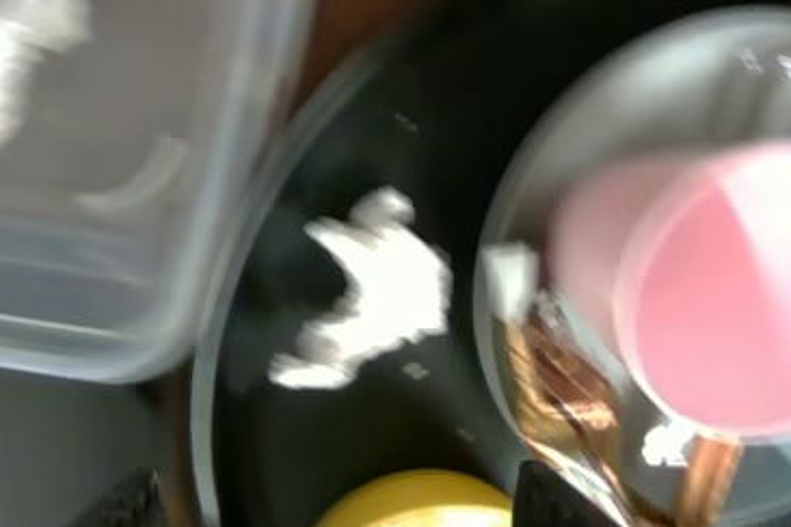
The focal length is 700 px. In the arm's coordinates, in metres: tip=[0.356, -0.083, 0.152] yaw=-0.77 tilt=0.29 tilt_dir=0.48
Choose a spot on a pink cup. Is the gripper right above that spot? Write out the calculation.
Pink cup: pixel (735, 264)
Where the gripper would land: (300, 264)
Offset right in the picture: about 0.106 m
Offset up in the picture: about 0.017 m
Picture right, in the arm's axes = (cos(yaw), sin(yaw)) = (cos(-0.77), sin(-0.77)) = (0.718, -0.696)
Picture up, in the arm's axes = (-sin(yaw), cos(yaw)) = (0.696, 0.718)
Move = offset right * picture right + offset up * picture up = 0.106 * (0.718, -0.696) + 0.017 * (0.696, 0.718) = (0.088, -0.062) m
Target = tip + move = (0.356, -0.083) + (0.088, -0.062) = (0.444, -0.145) m
Length of the move = sqrt(0.088^2 + (-0.062)^2) = 0.108 m
Lined up (within 0.02 m)? 0.108 >= 0.02, so no
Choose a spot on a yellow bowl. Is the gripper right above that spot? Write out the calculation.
Yellow bowl: pixel (403, 497)
Where the gripper would land: (300, 264)
Offset right in the picture: about 0.038 m
Offset up in the picture: about -0.086 m
Picture right, in the arm's axes = (cos(yaw), sin(yaw)) = (cos(-0.77), sin(-0.77)) = (0.718, -0.696)
Picture up, in the arm's axes = (-sin(yaw), cos(yaw)) = (0.696, 0.718)
Move = offset right * picture right + offset up * picture up = 0.038 * (0.718, -0.696) + (-0.086) * (0.696, 0.718) = (-0.033, -0.088) m
Target = tip + move = (0.356, -0.083) + (-0.033, -0.088) = (0.323, -0.171) m
Length of the move = sqrt((-0.033)^2 + (-0.088)^2) = 0.094 m
Lined up (within 0.02 m)? 0.094 >= 0.02, so no
